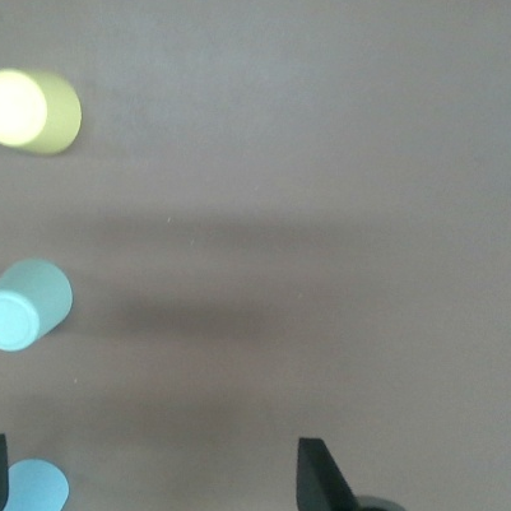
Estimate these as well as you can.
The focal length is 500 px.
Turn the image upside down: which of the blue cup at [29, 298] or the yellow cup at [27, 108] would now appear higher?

the blue cup

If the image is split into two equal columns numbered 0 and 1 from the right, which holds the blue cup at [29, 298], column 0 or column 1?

column 1

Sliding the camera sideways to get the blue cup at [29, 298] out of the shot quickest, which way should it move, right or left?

right

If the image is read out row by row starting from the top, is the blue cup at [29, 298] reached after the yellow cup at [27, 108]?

yes

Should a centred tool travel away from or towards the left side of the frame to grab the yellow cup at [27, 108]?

towards

